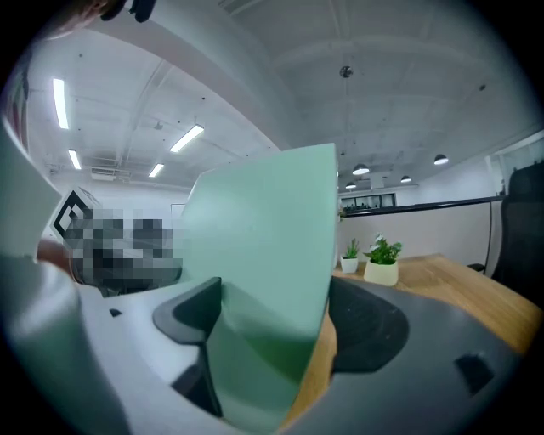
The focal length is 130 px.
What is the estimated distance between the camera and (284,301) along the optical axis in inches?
2.82

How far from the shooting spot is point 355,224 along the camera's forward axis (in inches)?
22.63

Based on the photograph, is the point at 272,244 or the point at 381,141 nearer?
the point at 272,244

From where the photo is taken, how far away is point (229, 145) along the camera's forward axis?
3.607 meters

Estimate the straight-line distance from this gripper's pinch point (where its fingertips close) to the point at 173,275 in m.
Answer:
0.112

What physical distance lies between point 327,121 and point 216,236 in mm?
3802

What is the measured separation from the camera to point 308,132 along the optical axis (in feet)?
10.228

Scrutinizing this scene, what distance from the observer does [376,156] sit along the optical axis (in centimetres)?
377.7

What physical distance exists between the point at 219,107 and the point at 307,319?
11.436ft

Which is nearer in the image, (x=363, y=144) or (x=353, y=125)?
(x=353, y=125)

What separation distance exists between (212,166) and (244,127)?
2111 millimetres

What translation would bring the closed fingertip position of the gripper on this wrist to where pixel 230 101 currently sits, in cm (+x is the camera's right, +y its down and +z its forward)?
(-38.7, -113.7, 84.7)

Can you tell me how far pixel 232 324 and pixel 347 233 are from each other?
0.660 m

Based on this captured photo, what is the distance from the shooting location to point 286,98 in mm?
2012

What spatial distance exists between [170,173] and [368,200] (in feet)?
27.499

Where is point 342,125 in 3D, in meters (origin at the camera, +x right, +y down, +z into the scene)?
(1.886, -2.381, 2.733)

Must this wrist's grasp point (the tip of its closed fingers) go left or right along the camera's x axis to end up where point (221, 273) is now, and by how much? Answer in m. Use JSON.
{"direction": "left", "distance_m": 0.035}

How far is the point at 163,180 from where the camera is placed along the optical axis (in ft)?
14.045

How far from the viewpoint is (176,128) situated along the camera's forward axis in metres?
2.487

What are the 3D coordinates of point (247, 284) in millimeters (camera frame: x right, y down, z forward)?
(-17, 50, 85)

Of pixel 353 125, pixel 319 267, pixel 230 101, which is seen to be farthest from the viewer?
pixel 353 125

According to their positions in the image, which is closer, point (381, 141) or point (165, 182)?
point (381, 141)

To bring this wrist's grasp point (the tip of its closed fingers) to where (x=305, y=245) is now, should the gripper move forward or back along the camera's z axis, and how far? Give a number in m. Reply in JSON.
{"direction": "back", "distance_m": 0.027}

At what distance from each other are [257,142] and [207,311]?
427.0 centimetres

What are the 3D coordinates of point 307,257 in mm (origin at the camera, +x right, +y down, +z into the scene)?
(22, 26, 76)

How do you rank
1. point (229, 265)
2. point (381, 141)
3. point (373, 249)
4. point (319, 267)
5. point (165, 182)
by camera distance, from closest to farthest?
point (319, 267), point (229, 265), point (373, 249), point (381, 141), point (165, 182)

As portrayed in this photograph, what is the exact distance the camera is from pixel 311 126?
2.866 meters
